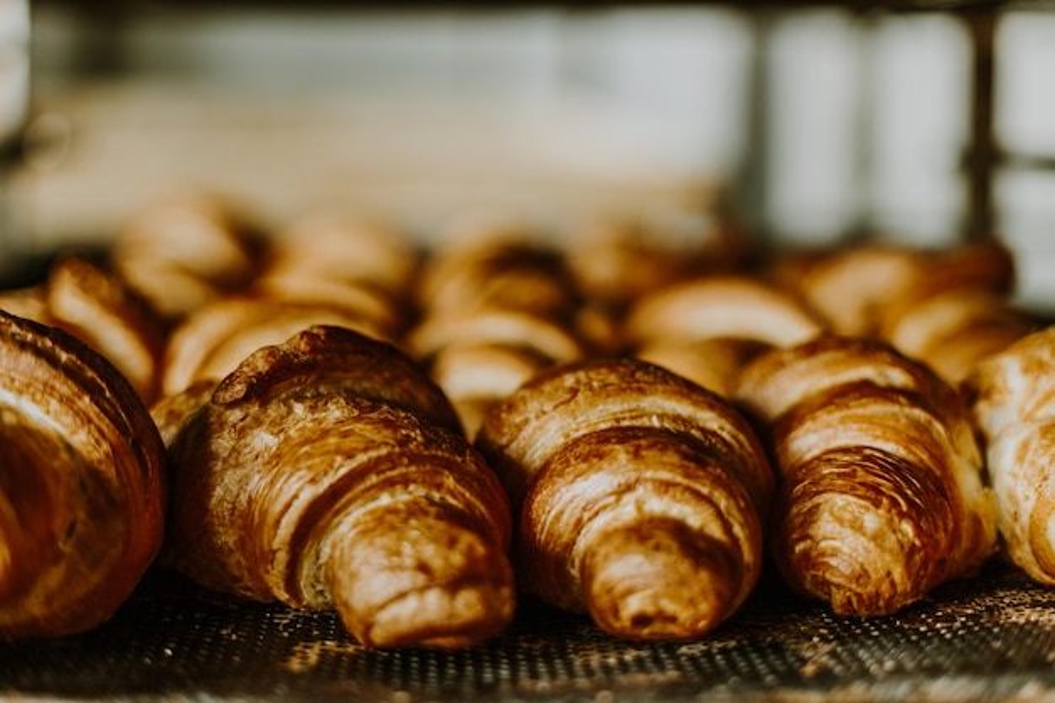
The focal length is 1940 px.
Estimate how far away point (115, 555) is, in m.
0.49
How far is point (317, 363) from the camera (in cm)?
53.6
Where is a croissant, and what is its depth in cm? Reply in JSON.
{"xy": [339, 494], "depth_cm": 50.1}
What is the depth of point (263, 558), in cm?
51.4
